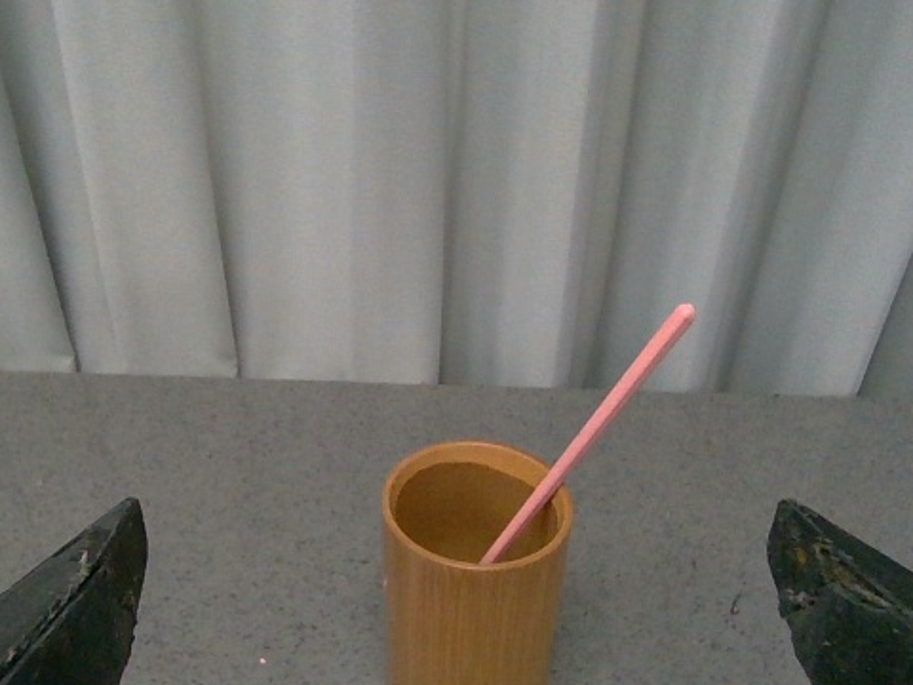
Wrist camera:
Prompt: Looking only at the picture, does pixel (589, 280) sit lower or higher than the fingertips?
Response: higher

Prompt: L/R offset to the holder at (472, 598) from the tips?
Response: right: 0.028 metres

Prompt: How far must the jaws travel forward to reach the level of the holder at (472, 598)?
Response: 0.137 metres

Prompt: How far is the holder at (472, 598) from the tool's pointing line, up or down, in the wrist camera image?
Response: down: 0.169 metres

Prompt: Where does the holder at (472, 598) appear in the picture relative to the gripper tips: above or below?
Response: below

